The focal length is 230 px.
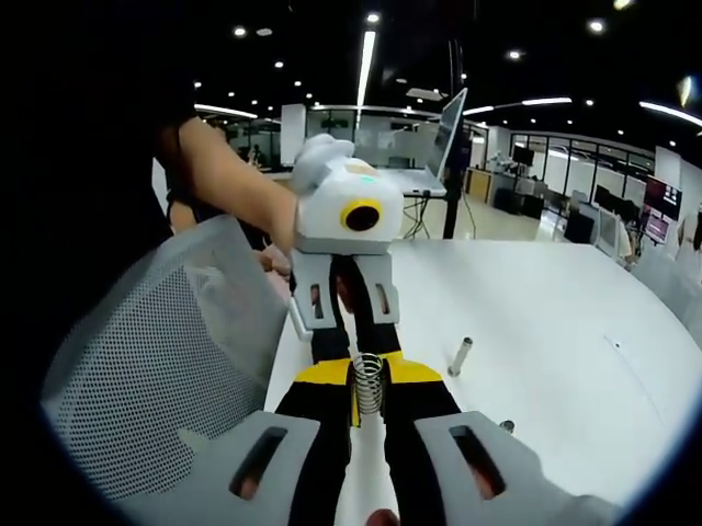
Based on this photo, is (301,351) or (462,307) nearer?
(301,351)

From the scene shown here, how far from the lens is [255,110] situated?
4.68m

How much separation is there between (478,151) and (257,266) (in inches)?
257.45

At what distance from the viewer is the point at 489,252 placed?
0.57m

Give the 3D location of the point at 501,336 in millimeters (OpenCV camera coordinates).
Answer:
(217, 119, 294)

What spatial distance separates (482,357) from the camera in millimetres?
263

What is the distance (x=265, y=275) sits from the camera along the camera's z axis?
33.1 centimetres

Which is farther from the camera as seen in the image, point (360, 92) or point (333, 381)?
point (360, 92)

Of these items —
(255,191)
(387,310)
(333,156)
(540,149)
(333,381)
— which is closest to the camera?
(333,381)

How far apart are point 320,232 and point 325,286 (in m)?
0.04

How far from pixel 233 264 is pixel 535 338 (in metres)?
0.46

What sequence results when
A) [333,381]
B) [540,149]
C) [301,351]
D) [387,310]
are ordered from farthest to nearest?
1. [540,149]
2. [301,351]
3. [387,310]
4. [333,381]

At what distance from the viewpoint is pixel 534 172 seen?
437.0 centimetres

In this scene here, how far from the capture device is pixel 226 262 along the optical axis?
0.26m

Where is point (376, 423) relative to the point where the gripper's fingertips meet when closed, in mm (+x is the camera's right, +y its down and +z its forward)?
(13, 103, 65)

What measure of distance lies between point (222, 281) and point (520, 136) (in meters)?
7.07

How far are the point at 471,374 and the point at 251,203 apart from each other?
1.077ft

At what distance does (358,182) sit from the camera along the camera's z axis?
0.450 feet

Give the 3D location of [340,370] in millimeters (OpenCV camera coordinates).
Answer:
(-9, 50, 95)

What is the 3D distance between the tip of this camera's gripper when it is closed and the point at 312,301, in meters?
0.06

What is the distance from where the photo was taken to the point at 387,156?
197.68 inches

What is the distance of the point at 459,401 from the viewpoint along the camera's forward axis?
20.7cm

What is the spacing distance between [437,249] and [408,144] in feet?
16.82

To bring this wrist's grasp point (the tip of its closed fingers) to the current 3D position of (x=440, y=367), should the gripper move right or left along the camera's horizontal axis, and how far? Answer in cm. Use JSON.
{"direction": "right", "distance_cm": 9.6}

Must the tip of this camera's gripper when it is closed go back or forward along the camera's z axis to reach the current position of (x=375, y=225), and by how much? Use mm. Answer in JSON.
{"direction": "forward", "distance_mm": 30}

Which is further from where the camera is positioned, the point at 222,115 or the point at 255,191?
the point at 222,115

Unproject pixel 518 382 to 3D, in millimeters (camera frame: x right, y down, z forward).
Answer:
(202, 159, 215)
